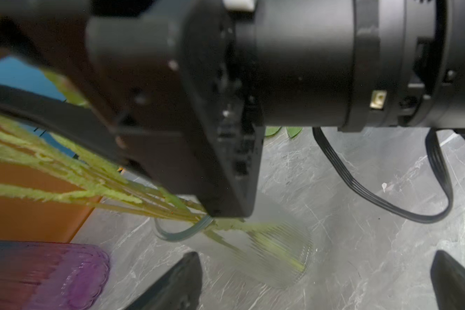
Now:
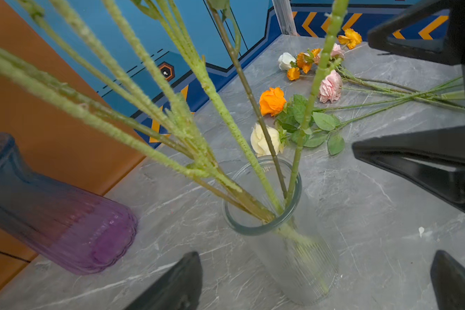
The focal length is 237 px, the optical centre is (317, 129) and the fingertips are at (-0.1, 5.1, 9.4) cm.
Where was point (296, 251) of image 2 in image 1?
[257, 241]
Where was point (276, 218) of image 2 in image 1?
[203, 216]
